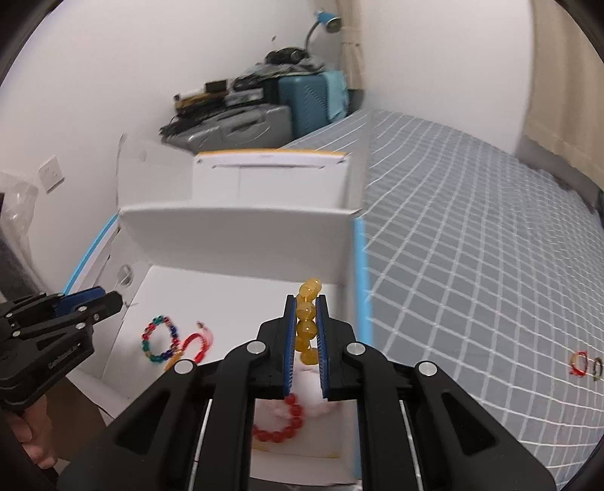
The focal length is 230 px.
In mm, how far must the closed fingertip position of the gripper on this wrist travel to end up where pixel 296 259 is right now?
158

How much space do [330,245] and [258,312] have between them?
12.5 centimetres

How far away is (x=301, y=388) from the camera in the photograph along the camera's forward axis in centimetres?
21.3

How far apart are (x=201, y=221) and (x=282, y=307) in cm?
14.7

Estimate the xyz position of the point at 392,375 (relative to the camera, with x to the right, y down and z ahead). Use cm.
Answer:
(2.5, 3.9, 5.8)

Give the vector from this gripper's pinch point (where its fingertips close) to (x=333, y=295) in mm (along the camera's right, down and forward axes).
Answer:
(32, 28, 170)

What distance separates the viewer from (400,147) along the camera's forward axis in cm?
74.5

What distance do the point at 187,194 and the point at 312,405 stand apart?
18.18 inches

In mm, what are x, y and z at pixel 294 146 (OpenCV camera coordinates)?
(-47, -340, 742)

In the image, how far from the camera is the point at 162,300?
290 mm

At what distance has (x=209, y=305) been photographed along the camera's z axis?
28.8 cm

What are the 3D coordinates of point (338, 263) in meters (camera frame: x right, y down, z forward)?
(0.037, 0.020, 0.282)

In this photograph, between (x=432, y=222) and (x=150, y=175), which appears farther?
(x=432, y=222)

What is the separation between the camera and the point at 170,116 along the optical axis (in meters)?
0.64

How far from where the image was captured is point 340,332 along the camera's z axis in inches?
3.37

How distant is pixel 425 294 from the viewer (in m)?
0.30

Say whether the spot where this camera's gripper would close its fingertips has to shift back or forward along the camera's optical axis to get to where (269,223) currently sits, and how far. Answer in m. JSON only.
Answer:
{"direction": "forward", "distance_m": 0.121}

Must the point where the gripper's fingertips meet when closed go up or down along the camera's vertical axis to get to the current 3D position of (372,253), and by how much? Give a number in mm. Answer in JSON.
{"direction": "up", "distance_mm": 24}

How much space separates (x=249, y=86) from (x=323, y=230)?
0.79m

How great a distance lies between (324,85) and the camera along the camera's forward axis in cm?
81.9

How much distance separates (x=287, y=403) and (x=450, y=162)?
33.34 inches

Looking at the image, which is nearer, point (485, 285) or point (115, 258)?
point (115, 258)

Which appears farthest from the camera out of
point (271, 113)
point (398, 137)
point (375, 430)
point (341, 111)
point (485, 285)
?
point (341, 111)

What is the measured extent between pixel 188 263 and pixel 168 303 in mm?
70

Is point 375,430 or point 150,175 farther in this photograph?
point 150,175

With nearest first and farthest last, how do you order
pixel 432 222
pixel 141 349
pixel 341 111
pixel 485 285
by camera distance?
pixel 141 349 → pixel 485 285 → pixel 432 222 → pixel 341 111

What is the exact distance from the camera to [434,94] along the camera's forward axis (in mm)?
802
